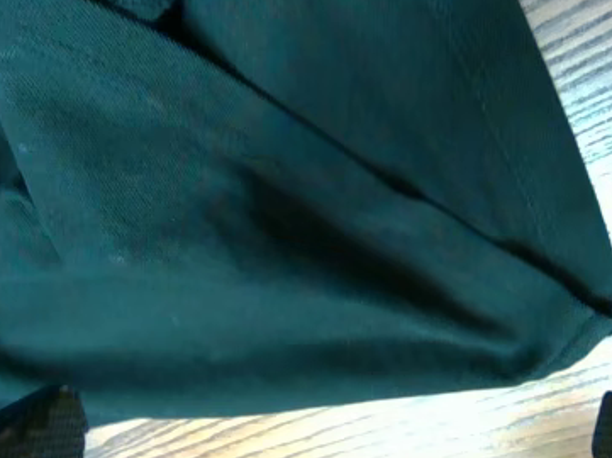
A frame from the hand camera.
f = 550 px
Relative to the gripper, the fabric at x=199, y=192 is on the left.
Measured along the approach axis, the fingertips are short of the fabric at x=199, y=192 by 9 cm.
